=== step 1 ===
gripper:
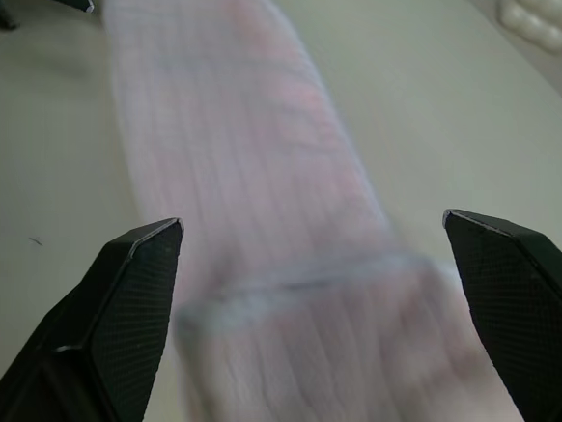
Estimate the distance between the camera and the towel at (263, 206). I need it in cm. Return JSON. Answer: {"estimate_cm": 16.6}
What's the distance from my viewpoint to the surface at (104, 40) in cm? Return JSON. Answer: {"estimate_cm": 19.9}
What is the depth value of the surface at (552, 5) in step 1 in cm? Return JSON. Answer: {"estimate_cm": 42.1}
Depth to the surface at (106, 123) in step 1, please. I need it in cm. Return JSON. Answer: {"estimate_cm": 17.0}
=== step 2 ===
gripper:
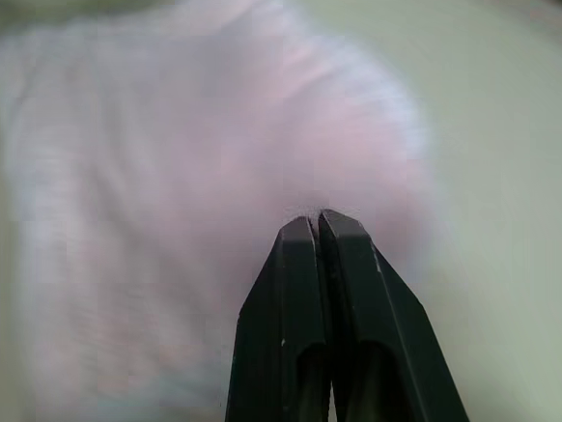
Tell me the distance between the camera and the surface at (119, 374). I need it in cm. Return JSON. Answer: {"estimate_cm": 8.0}
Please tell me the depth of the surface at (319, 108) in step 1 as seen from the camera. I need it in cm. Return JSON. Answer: {"estimate_cm": 21.9}
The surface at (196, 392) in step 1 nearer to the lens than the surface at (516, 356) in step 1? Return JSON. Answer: {"estimate": false}
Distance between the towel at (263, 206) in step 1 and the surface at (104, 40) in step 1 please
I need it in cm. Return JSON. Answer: {"estimate_cm": 12.8}
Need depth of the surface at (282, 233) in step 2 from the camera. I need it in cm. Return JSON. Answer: {"estimate_cm": 8.2}
